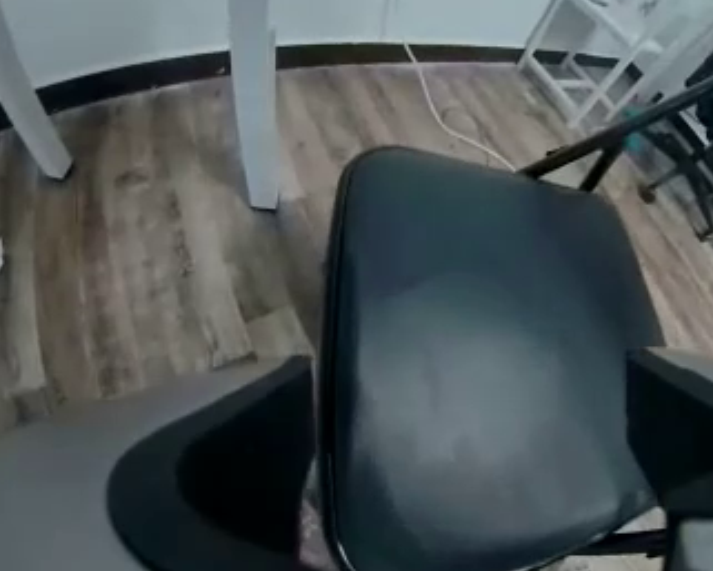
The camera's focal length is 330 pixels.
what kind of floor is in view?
It's a wood-look plank floor in greyish brown tones.

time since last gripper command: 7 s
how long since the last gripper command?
It's been 7 s since the last gripper command.

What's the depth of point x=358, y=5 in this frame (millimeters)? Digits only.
757

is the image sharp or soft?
A bit soft and blurry

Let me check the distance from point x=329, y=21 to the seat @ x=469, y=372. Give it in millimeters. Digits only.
973

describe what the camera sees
A dark padded chair seat fills much of the view between the dark gripper fingers, with white legs, a white cable and a pale wall behind it on a wood-look floor.

